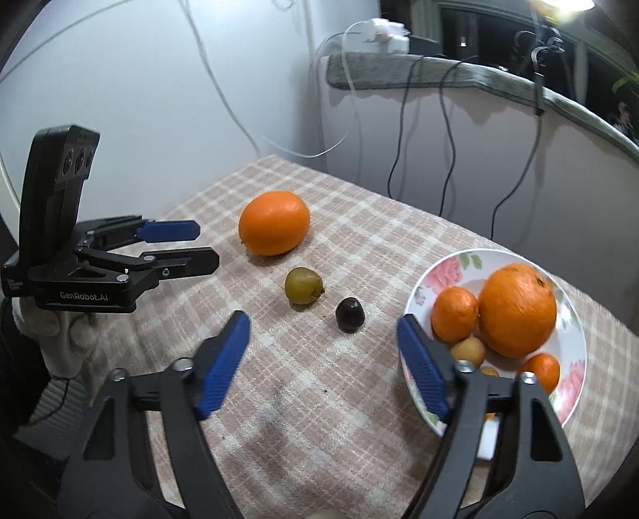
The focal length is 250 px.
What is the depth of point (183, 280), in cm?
24.6
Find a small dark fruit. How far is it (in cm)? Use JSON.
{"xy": [349, 312], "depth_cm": 18.5}
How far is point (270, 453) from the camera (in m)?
0.12
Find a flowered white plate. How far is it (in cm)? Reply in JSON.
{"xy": [467, 269], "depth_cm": 19.2}
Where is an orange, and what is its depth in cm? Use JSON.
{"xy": [274, 224], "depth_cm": 23.1}
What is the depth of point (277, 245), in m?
0.24
